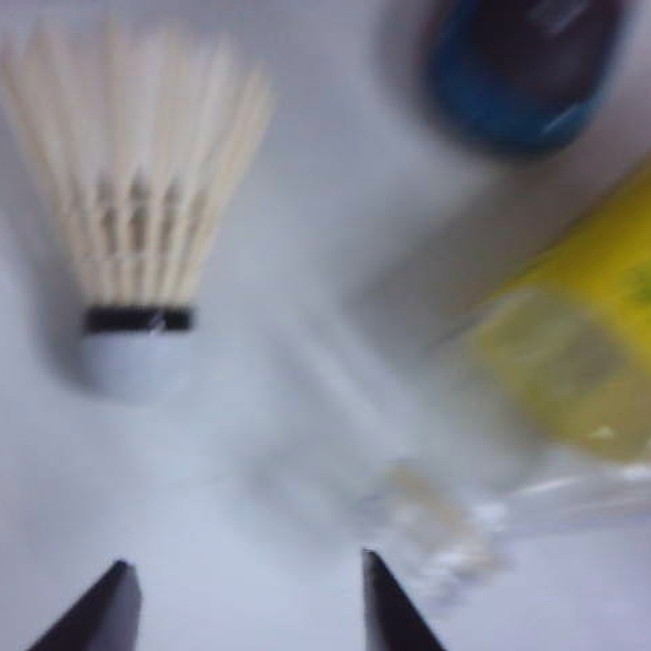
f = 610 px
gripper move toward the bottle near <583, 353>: 2.7 in to the right, 0.3 in up and 2.1 in forward.
